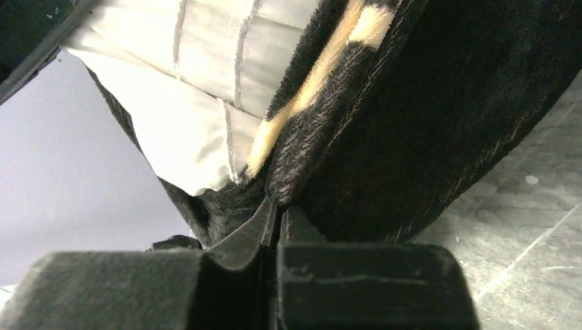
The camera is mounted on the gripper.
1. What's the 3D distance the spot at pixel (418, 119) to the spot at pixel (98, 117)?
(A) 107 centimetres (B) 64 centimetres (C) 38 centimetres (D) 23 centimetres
(B)
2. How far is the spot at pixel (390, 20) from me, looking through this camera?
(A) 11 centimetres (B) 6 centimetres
(A)
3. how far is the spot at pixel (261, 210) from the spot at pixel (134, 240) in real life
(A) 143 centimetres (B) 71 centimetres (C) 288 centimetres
(B)
